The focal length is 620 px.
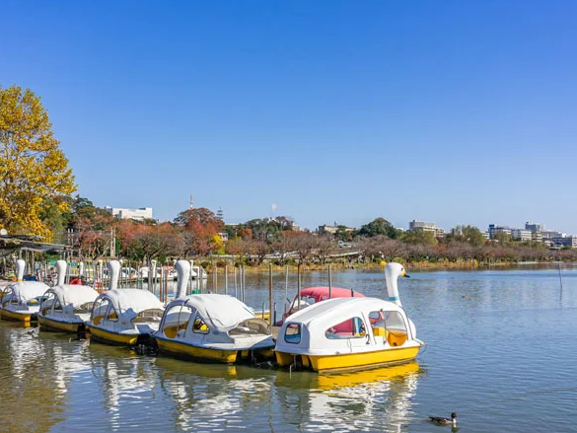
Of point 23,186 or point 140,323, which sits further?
point 23,186

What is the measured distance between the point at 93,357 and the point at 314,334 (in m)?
8.56

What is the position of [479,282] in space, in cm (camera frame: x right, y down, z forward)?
(2062, 714, 6778)

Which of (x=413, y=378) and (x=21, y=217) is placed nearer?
(x=413, y=378)

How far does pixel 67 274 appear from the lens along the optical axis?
48.3 metres

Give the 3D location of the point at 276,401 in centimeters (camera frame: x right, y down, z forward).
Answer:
(-29, 458, 1531)

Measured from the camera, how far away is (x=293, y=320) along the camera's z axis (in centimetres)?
1824

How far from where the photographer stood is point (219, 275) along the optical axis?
2941 inches

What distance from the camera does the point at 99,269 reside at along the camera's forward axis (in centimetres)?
5665

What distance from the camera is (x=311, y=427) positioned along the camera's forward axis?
13.2 metres

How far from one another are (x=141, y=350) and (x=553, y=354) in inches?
588

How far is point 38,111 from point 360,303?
102 feet

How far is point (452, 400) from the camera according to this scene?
15776 mm

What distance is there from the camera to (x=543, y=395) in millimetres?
16520

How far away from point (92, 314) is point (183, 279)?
158 inches

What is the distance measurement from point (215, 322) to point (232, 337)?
80 cm

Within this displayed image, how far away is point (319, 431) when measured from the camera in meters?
12.9

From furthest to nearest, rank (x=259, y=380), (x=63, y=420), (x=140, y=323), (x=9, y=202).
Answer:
(x=9, y=202) → (x=140, y=323) → (x=259, y=380) → (x=63, y=420)

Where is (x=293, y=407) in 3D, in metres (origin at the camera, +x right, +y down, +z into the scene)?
(0.12, 4.55, 14.75)

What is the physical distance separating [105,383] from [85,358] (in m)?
4.41

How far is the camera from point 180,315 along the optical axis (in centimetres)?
2167

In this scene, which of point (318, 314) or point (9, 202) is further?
point (9, 202)

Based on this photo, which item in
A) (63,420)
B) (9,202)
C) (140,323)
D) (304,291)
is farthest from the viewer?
(9,202)
